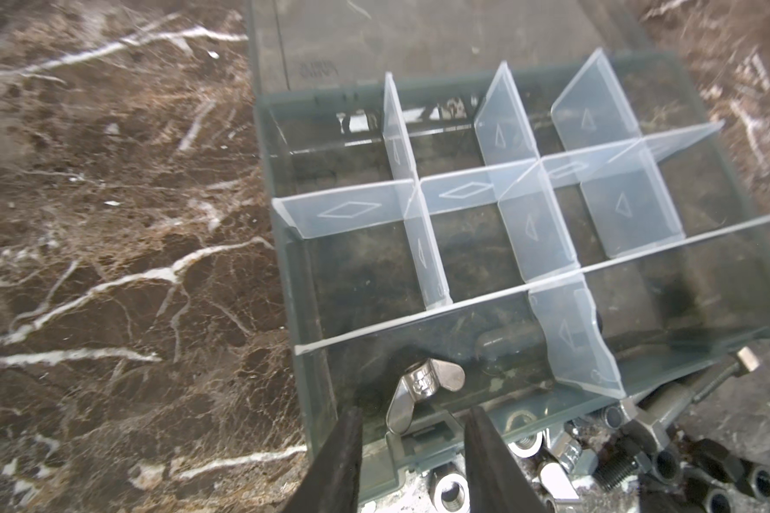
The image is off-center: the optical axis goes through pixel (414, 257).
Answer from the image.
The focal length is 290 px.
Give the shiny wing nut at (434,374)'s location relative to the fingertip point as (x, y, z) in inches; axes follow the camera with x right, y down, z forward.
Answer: (0.5, 0.5, 3.1)
